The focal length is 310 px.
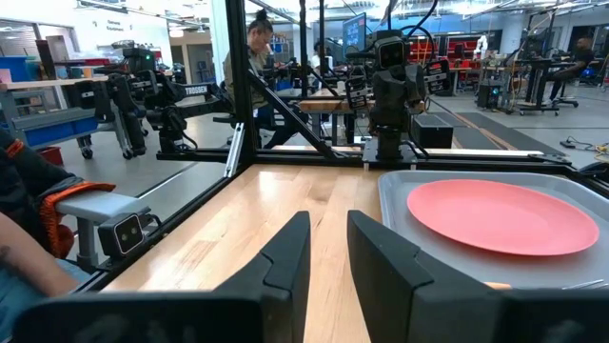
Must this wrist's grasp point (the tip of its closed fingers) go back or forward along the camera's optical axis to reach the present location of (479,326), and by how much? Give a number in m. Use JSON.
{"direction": "back", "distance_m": 0.067}

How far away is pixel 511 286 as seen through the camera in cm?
33.0

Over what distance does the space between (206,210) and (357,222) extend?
48.2 cm

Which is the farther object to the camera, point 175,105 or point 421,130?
point 421,130

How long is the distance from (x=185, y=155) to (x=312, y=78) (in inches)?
63.58

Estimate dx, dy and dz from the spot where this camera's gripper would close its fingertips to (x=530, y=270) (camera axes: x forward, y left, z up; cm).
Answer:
(24.6, -25.4, -9.6)

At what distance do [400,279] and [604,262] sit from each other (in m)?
0.457

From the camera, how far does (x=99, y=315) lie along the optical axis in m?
0.034

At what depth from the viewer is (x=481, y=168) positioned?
666mm

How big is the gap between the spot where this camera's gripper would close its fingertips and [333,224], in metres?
0.376

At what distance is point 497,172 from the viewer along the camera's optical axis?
0.607m

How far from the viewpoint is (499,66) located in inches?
185.47

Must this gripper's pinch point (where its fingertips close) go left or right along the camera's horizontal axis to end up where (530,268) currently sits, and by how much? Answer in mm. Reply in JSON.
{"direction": "right", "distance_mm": 257}

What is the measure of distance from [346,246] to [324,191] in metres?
0.198

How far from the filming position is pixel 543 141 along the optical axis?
10.895 ft

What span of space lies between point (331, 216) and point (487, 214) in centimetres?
24.5

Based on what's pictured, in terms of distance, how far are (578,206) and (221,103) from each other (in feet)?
2.627

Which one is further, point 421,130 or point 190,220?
point 421,130

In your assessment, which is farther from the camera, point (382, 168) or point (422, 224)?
point (382, 168)

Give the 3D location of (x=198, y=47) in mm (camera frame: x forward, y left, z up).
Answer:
(4527, 1542, 1823)

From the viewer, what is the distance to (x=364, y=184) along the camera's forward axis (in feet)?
2.068

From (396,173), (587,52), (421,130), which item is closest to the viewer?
(396,173)

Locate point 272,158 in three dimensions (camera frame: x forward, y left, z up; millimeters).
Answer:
(784, 78, 32)

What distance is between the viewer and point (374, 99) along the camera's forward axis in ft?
1.922

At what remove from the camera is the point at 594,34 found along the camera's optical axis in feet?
14.782

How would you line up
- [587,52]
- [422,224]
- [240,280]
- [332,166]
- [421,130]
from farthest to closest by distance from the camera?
[587,52], [421,130], [332,166], [422,224], [240,280]

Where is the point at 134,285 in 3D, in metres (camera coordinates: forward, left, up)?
(0.356, 0.196, -0.132)
